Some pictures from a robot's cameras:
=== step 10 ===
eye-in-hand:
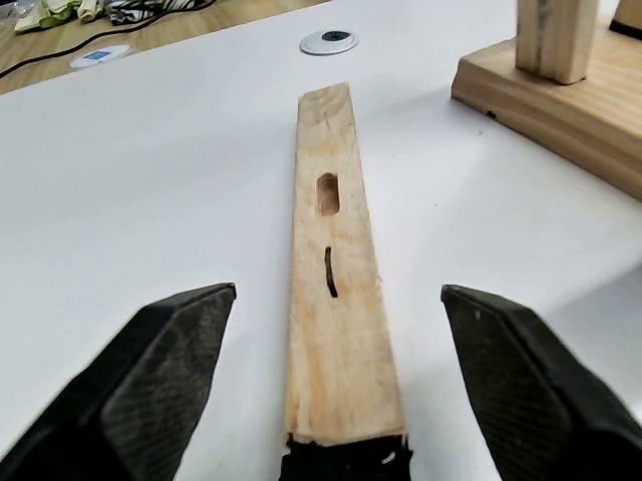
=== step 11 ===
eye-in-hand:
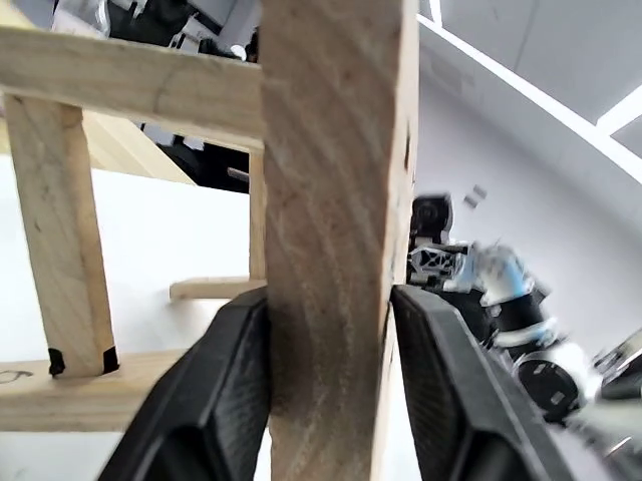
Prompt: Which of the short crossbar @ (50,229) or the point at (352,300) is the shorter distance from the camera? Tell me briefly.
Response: Looks like the point at (352,300).

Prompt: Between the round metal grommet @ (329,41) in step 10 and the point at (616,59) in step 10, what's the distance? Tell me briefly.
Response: I get 242 mm.

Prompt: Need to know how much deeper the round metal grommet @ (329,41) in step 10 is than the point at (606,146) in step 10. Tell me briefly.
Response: Approximately 155 mm.

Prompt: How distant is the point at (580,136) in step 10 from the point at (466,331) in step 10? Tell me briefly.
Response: roughly 159 mm

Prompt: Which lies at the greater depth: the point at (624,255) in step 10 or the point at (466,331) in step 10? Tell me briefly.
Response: The more distant is the point at (624,255) in step 10.

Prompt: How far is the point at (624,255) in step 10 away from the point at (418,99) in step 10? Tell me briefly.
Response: Estimated: 165 mm.

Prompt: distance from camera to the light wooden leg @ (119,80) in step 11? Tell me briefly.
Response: It's about 90 mm away.

